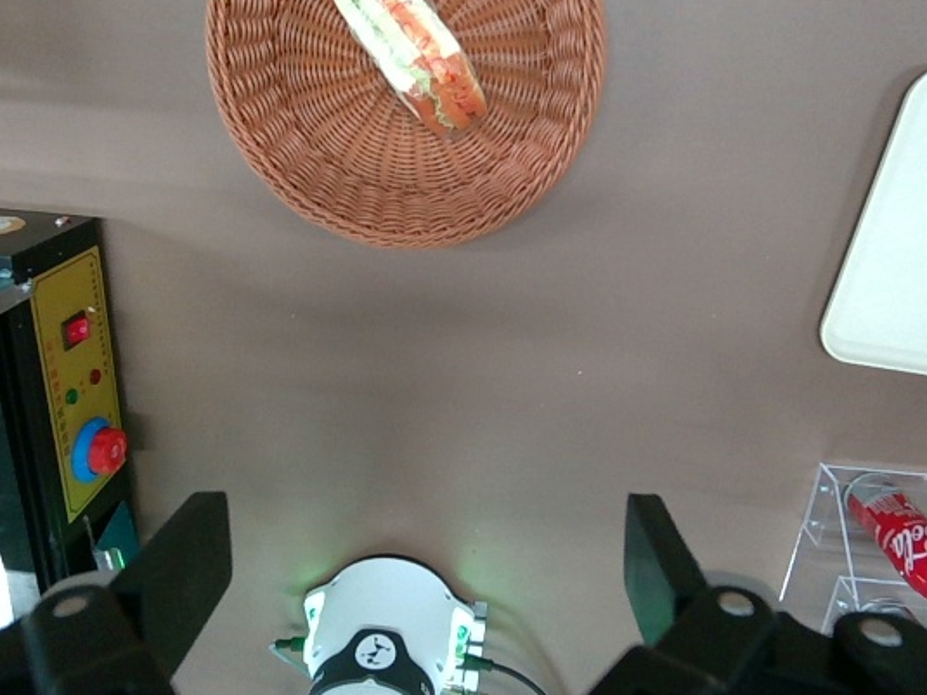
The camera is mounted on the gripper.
Does the sandwich appear on the left or right relative to the tool tip? Answer: Left
What planar move lines the claw up with the basket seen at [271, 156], no forward motion? Roughly is fine. Answer: 0.15 meters to the left / 0.09 meters up
The basket is how far from the camera? Roughly is fine. Answer: Roughly 0.53 meters
